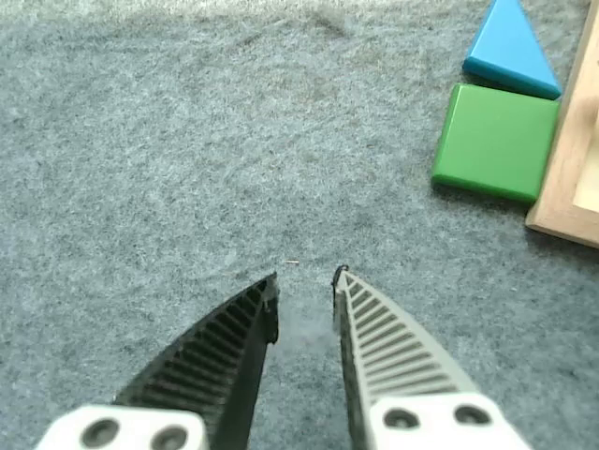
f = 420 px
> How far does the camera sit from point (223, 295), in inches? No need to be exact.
6 inches.
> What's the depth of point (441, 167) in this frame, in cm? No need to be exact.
15 centimetres.
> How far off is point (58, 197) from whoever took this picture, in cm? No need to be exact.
18 centimetres.
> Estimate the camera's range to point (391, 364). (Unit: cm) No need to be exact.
9 centimetres.
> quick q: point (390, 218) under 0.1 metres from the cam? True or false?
False.
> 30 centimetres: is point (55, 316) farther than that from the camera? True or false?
False.
